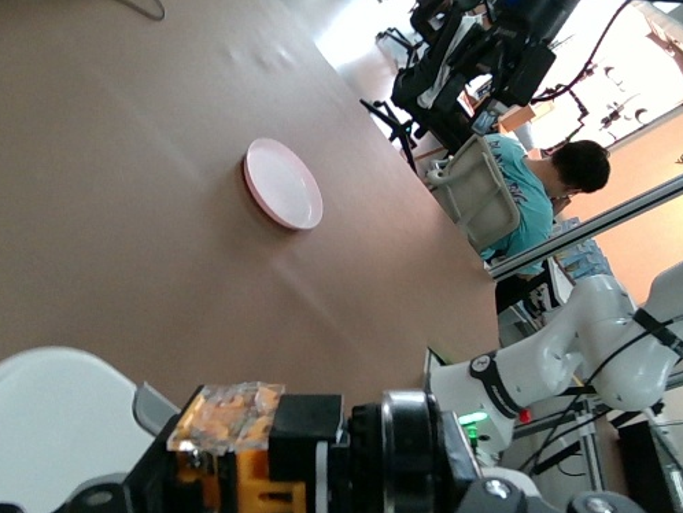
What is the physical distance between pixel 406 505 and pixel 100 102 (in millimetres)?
763

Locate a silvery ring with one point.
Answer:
(410, 462)

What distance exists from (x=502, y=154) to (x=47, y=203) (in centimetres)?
185.9

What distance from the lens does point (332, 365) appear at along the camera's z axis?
878mm

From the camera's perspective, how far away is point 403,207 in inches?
56.12

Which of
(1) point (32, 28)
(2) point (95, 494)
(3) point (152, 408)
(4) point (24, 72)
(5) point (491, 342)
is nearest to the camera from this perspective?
(2) point (95, 494)

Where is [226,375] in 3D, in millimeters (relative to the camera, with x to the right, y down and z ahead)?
(-148, 153, 698)

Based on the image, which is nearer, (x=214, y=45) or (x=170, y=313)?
(x=170, y=313)

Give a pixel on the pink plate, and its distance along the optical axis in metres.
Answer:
(283, 183), 1.001 metres

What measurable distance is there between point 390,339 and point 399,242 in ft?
1.056

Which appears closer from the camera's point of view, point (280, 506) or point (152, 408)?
point (280, 506)

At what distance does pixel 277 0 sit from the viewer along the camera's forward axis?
143.0cm

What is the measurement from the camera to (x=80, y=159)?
66.9cm

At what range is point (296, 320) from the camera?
0.858m

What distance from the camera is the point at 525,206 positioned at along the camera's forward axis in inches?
80.77

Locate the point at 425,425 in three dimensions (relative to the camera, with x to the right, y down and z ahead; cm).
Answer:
(2.1, 4.2, 13.3)

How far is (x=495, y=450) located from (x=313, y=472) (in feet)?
3.451

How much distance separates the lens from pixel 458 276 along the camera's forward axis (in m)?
1.506

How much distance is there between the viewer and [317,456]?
12.1 cm
